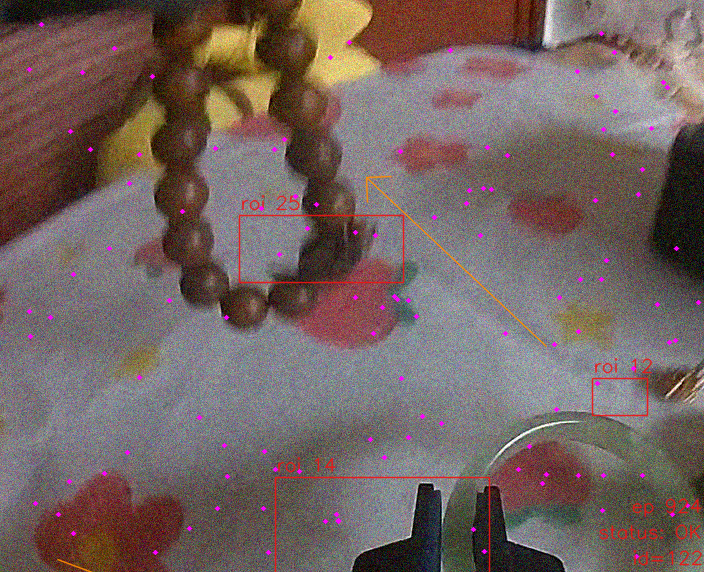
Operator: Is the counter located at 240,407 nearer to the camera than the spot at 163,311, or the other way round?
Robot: The counter located at 240,407.
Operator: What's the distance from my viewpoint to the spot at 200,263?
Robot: 14.8 centimetres.
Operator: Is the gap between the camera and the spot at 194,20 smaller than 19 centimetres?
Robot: Yep.
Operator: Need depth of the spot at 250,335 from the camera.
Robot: 22.8 centimetres.
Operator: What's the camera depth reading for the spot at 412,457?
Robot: 17.5 centimetres.
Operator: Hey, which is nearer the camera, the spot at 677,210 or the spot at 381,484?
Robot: The spot at 381,484.
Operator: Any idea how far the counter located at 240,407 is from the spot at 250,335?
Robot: 3.6 centimetres.
